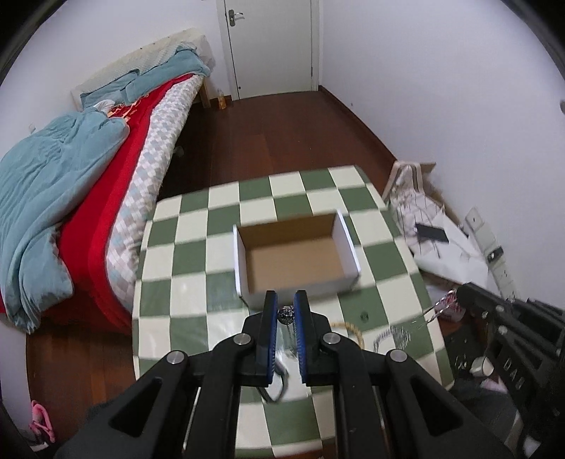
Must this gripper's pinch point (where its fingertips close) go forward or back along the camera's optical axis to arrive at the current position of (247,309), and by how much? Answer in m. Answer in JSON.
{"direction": "forward", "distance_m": 0.214}

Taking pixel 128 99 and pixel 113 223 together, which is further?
pixel 128 99

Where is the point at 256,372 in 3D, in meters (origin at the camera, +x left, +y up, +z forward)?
(0.009, -0.044, 0.061)

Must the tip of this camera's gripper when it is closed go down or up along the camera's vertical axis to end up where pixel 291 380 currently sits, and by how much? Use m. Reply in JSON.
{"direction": "down", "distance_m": 0.179}

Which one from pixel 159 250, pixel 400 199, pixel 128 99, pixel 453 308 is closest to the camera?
pixel 159 250

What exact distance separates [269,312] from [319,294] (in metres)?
0.264

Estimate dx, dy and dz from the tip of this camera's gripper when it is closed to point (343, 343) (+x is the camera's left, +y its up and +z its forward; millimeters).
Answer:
(-22, -3, -60)

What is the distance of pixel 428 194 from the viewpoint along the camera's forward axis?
2.686 ft

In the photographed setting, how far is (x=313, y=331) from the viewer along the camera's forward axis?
8.1 cm

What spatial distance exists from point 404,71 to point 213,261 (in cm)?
124.9

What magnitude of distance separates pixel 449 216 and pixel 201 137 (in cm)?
170.4

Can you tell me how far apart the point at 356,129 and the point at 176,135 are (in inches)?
51.08

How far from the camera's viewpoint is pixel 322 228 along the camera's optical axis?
0.395 m

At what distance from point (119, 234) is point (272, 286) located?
40.0 centimetres

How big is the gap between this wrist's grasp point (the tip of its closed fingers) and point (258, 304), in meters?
0.217

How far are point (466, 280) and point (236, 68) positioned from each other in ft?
7.711

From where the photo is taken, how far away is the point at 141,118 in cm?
75.4

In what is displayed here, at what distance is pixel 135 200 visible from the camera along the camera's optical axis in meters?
0.502

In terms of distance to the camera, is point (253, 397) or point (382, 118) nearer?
point (253, 397)

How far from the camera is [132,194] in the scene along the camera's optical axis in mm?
505

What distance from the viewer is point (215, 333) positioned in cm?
32.2

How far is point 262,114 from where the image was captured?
5.373 ft

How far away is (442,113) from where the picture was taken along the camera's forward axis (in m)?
0.637

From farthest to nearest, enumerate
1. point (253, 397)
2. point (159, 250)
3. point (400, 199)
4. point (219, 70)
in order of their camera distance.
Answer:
point (219, 70), point (400, 199), point (159, 250), point (253, 397)

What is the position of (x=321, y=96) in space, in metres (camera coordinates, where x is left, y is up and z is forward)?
(-0.385, 1.494, 1.876)

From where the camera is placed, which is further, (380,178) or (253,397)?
(380,178)

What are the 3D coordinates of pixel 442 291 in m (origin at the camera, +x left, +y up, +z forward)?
(-0.578, -0.189, 0.618)
